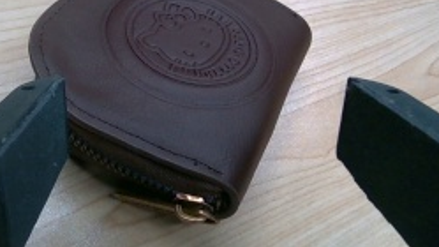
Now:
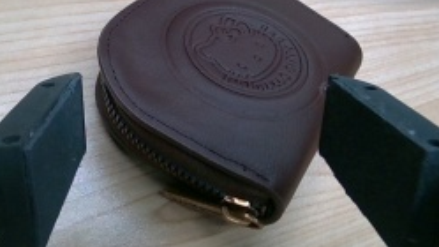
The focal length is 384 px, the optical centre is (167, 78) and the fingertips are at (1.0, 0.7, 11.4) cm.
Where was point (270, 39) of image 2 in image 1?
[217, 23]
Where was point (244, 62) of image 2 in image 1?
[190, 49]
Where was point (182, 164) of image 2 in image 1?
[129, 164]
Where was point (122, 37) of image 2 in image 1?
[57, 32]
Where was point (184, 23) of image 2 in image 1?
[125, 12]
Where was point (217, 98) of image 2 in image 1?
[163, 90]
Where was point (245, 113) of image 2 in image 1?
[194, 104]
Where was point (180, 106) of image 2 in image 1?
[123, 102]
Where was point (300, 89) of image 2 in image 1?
[250, 73]
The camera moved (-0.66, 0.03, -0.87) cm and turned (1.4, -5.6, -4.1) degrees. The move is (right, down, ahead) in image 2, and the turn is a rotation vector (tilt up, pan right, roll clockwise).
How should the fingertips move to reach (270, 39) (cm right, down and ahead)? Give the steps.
In image 1: (217, 23)
Lens distortion: small
With the camera's turn undone = (217, 23) rotated by (-1.4, 5.6, 4.1) degrees = (259, 37)
Disparity in x = 259 - 270 = -11 px
Pixels from centre = 259 - 167 = 92 px
Depth = (focal length * move right - pixels from centre * move ahead) / disparity = (384 * (-0.66) - 92 * (-0.87)) / (-11) = (-253.44 - (-80.04)) / (-11) = -173.4 / (-11) = 15.8 cm
Right of the camera = (x - centre x) * depth / focal length = (270 - 167) * 15.8 / 384 = 4.2 cm
Down from the camera = (y - centre y) * depth / focal length = (39 - 78) * 15.8 / 384 = -1.6 cm
Offset = (right, down, depth) - fingertips = (4.2, -1.6, 15.8) - (1.0, 0.7, 11.4) = (3.2, -2.3, 4.4) cm
Between the fingers? no
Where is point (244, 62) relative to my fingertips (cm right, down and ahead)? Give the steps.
In image 1: (190, 49)
Lens distortion: small
With the camera's turn undone = (190, 49) rotated by (-1.4, 5.6, 4.1) degrees = (230, 61)
Disparity in x = 230 - 244 = -14 px
Pixels from centre = 230 - 167 = 63 px
Depth = (focal length * move right - pixels from centre * move ahead) / disparity = (384 * (-0.66) - 63 * (-0.87)) / (-14) = (-253.44 - (-54.81)) / (-14) = -198.63 / (-14) = 14.2 cm
Right of the camera = (x - centre x) * depth / focal length = (244 - 167) * 14.2 / 384 = 2.8 cm
Down from the camera = (y - centre y) * depth / focal length = (62 - 78) * 14.2 / 384 = -0.6 cm
Offset = (right, down, depth) - fingertips = (2.8, -0.6, 14.2) - (1.0, 0.7, 11.4) = (1.8, -1.3, 2.8) cm
Between the fingers? no
